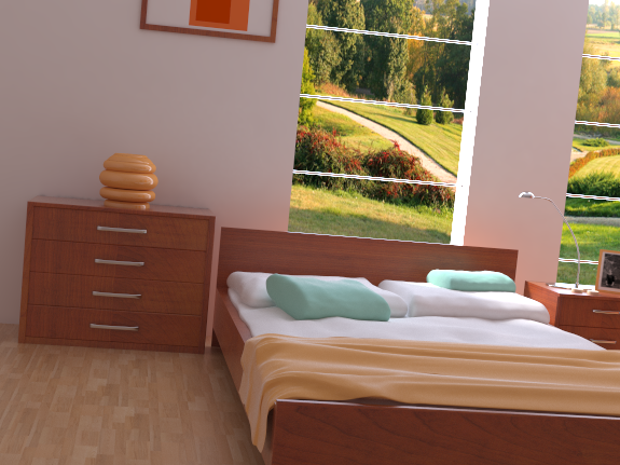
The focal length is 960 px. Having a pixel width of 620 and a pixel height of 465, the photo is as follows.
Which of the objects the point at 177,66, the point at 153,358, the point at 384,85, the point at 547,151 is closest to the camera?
the point at 153,358

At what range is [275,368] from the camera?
2.76 metres

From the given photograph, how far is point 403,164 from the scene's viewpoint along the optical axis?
6881 mm

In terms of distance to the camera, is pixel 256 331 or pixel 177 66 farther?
pixel 177 66

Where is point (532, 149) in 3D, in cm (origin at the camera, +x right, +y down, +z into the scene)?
(111, -42, 485)

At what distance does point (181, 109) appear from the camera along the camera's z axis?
14.9 feet

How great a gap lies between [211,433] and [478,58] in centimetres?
257

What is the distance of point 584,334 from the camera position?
13.9 ft

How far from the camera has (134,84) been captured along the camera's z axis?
448 centimetres

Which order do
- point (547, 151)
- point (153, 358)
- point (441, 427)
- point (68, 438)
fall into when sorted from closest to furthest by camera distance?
1. point (441, 427)
2. point (68, 438)
3. point (153, 358)
4. point (547, 151)

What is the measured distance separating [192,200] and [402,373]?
2.08 m

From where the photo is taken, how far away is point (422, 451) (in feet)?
8.33

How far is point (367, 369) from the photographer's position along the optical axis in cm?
279

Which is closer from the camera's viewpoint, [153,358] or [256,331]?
[256,331]

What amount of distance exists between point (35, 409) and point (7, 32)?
199 cm

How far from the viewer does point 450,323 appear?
3.85 metres

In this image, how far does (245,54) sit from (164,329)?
53.8 inches

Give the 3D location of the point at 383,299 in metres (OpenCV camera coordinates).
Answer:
(0.29, 0.26, 3.77)

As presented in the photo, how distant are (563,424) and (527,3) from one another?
275 cm

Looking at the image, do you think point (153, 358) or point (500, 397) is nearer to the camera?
point (500, 397)

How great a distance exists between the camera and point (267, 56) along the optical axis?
457cm

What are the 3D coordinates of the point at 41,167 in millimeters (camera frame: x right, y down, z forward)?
(-1263, -304, 4439)

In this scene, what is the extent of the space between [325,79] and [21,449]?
14.6 feet
